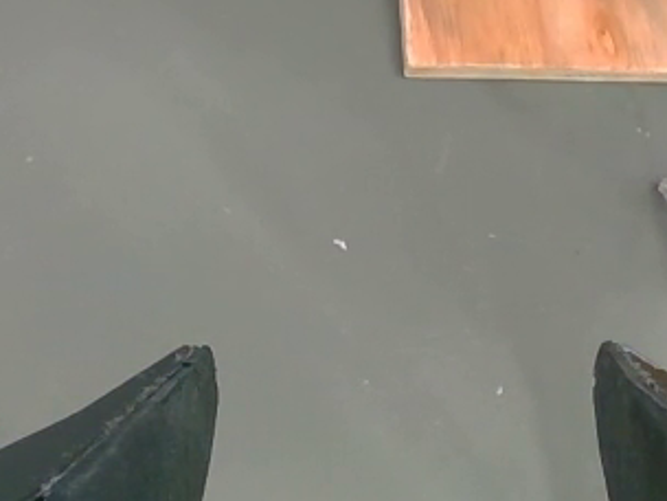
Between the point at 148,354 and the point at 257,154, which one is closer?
the point at 148,354

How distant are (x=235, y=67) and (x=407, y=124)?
9.5 cm

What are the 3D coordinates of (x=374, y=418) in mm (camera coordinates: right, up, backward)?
(20, -80, -410)

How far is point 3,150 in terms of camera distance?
43.4 centimetres

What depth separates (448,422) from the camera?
412 mm

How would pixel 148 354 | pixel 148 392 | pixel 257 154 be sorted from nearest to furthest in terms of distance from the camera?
pixel 148 392
pixel 148 354
pixel 257 154

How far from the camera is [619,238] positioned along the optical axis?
1.470 ft

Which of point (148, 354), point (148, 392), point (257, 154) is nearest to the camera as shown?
point (148, 392)

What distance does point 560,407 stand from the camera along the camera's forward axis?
419mm

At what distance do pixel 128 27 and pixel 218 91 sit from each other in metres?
0.059

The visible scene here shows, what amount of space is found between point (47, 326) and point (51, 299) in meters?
0.013

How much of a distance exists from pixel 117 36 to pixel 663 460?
40.7cm

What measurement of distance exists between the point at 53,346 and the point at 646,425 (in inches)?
13.43

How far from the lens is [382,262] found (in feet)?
1.421

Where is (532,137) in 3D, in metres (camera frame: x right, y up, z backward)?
(0.108, 0.062, -0.461)

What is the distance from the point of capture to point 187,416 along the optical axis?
0.132 metres

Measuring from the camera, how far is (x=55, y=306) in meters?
0.414

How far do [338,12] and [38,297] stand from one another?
0.217 meters

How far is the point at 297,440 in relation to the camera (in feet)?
1.327

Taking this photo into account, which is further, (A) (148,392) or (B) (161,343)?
(B) (161,343)

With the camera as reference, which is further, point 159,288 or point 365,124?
point 365,124

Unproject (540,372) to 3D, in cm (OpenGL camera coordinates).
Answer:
(10.4, -6.1, -42.4)

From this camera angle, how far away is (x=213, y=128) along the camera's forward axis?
0.446 metres
